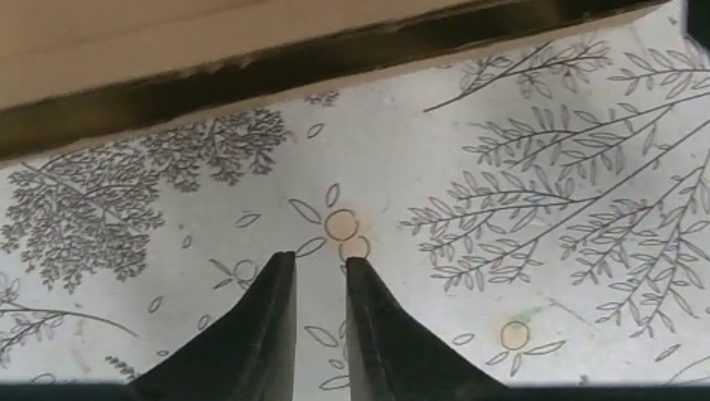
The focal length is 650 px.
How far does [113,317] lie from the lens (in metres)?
0.193

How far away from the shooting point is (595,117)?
18.3cm

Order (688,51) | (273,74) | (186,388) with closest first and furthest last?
(186,388)
(273,74)
(688,51)

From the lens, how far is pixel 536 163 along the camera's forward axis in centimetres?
18.4

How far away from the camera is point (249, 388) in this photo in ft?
0.248

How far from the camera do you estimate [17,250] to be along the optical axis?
0.194 m

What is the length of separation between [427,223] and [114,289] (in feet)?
0.315

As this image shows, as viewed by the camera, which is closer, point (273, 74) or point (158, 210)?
point (273, 74)

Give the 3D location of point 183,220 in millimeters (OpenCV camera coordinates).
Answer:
(-51, 6, 191)

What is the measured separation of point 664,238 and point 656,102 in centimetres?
3.8

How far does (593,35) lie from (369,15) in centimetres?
9.9

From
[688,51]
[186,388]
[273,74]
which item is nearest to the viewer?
[186,388]

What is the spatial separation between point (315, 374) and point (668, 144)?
0.395 feet

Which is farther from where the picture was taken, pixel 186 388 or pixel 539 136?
pixel 539 136

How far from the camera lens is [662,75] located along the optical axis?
7.14 inches

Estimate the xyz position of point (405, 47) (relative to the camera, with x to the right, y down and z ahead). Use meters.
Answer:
(0.011, -0.035, 0.149)

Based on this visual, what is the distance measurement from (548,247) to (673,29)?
70 mm

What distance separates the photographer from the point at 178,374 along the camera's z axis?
0.080 metres

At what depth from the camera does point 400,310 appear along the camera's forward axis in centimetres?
11.0

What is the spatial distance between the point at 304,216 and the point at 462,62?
2.49 inches

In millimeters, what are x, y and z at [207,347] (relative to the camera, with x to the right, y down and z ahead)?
(-21, 21, 91)

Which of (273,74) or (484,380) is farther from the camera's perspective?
(273,74)

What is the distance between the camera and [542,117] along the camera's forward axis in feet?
0.602
